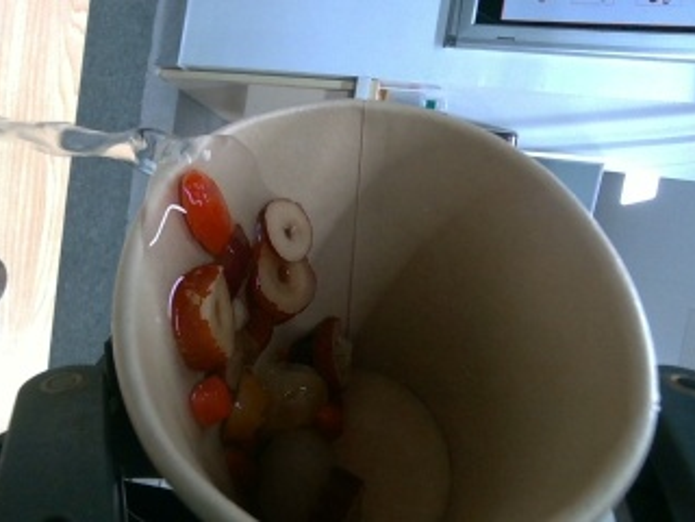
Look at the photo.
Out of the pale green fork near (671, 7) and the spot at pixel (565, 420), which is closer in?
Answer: not found
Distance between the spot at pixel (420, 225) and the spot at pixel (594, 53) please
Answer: 1.439 m
